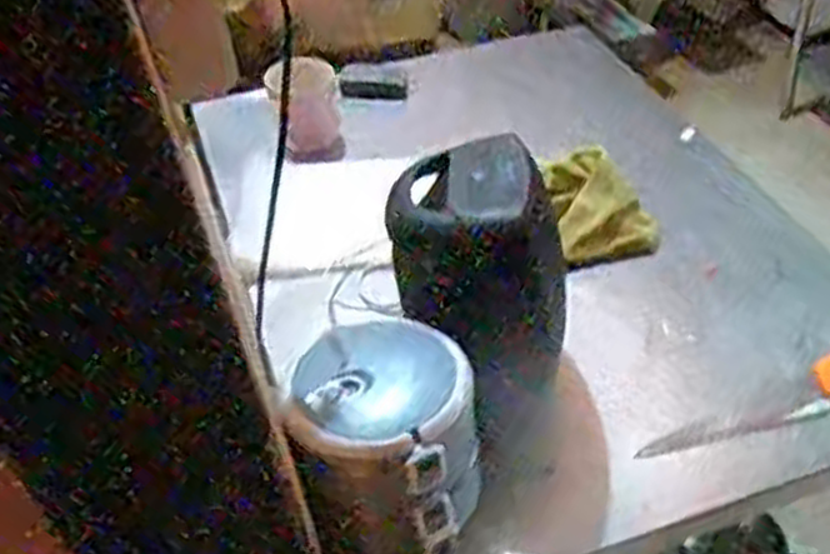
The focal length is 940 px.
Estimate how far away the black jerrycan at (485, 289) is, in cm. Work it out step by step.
Edge pixels: (453, 147), (517, 434)
Real span ≈ 25.6 cm
Apparent span = √((517 − 453)² + (434 − 147)²) = 294 px
Distance = focal length × real span ÷ apparent span = 940 × 25.6 ÷ 294 = 81.9 cm
